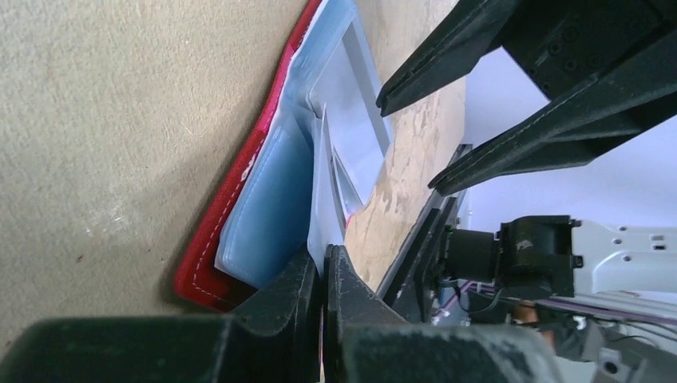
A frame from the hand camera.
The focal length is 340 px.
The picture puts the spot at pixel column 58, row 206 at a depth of 76 mm.
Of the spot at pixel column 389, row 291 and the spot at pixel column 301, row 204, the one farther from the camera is the spot at pixel column 389, row 291.
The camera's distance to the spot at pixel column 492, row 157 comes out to 118 mm.
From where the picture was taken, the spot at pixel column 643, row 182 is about 552 mm away.
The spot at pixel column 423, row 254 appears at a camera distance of 384 mm.
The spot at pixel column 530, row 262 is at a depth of 352 mm.
